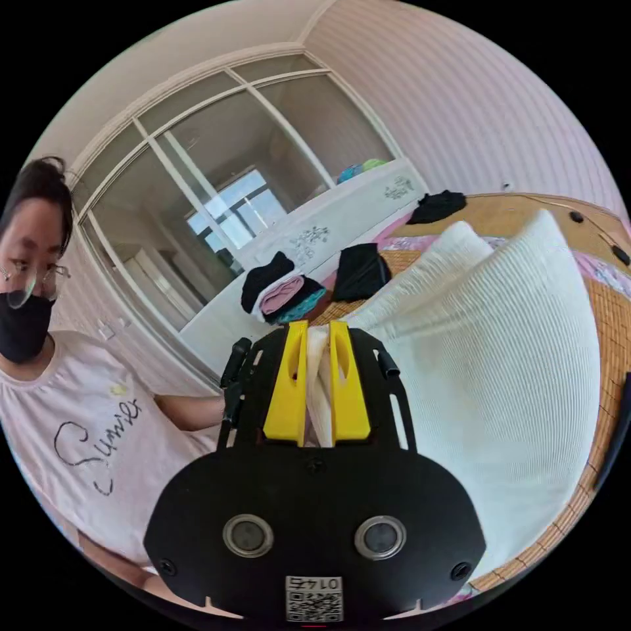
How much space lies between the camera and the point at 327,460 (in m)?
0.045

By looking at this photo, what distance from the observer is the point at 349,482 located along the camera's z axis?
1.55 inches

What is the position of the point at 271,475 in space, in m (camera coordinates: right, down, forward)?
(-0.012, 0.044, 0.041)

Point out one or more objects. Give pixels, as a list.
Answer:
- white pants [499, 369]

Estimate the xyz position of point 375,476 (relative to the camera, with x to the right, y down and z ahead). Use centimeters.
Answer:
(1.8, 4.5, 4.0)

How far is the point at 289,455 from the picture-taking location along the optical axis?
0.153 feet

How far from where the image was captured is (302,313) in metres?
1.155

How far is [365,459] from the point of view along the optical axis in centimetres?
4.5

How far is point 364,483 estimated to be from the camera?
3.9 centimetres

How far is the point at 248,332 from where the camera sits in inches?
65.65

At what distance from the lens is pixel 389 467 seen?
4.2cm

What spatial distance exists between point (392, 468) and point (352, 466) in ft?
0.041
